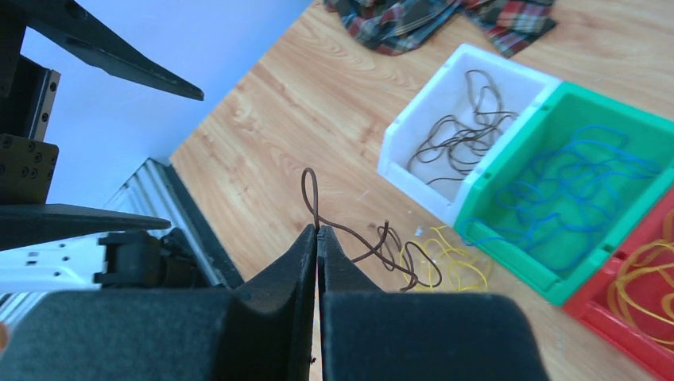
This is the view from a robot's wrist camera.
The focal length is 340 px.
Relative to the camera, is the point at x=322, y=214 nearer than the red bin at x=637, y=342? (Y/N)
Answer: N.
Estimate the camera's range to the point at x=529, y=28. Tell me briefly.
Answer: 17.5 inches from the camera.
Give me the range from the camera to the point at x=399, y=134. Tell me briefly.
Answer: 16.1 inches, roughly.
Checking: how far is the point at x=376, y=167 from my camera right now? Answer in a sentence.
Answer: It's about 19.0 inches away.
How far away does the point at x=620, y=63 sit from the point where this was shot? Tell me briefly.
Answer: Around 15.6 inches.
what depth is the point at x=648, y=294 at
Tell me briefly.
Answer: 12.2 inches.
